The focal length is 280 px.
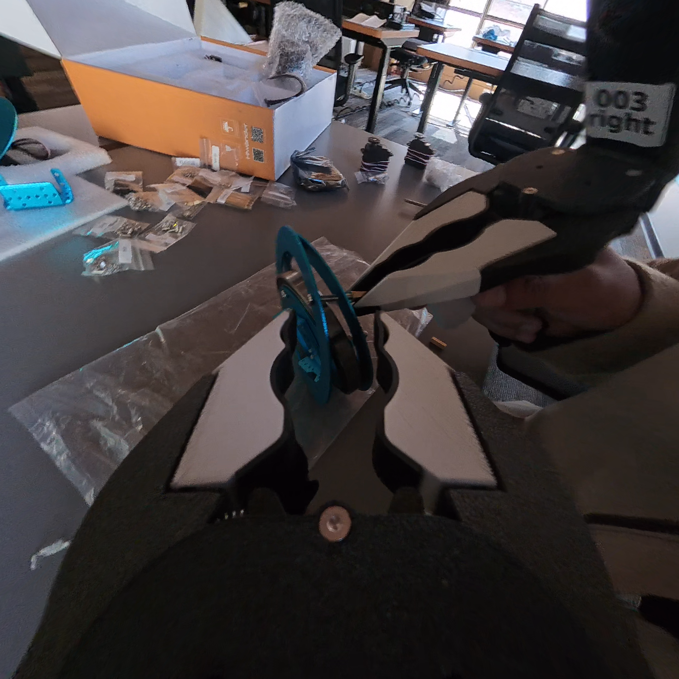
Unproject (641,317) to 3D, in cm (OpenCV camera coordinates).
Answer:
(18.9, -1.4, 17.9)

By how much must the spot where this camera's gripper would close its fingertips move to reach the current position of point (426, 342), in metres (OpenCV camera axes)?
(0.086, 0.018, 0.129)

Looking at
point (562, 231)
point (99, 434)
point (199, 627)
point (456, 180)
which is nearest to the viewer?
point (199, 627)

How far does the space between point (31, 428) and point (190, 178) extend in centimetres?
34.8

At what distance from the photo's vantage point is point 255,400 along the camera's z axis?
0.082m

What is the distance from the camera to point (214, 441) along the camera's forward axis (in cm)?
7.0

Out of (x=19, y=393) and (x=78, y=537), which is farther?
(x=19, y=393)

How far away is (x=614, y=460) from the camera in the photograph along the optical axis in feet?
0.643

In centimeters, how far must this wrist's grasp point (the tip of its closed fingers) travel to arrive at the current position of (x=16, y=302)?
28.5

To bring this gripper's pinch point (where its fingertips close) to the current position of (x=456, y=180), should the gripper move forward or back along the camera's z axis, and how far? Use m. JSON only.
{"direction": "forward", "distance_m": 0.330}

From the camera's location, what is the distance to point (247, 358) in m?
0.099

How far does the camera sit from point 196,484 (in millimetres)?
62

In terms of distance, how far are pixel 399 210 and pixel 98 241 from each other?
1.250 ft

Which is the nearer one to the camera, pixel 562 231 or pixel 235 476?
pixel 235 476

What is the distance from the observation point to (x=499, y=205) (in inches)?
6.72

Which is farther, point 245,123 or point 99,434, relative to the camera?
point 245,123

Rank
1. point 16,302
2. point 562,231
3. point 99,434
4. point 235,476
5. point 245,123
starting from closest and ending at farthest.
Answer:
point 235,476, point 562,231, point 99,434, point 16,302, point 245,123

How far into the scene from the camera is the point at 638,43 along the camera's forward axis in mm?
115

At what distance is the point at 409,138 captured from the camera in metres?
2.835

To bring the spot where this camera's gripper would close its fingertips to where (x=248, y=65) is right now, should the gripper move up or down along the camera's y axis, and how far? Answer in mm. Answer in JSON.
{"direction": "up", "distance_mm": 533}

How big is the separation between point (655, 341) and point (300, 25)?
69.6 cm

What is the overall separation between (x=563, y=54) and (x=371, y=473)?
2258mm

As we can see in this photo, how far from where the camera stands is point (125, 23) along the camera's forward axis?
49.5cm

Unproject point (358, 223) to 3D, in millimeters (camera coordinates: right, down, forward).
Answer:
(27, -160, 394)

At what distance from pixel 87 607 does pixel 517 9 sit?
19.073 feet

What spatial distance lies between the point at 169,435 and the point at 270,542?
4.0 cm

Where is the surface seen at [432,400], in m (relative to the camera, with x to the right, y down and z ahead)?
(0.027, 0.018, 0.083)
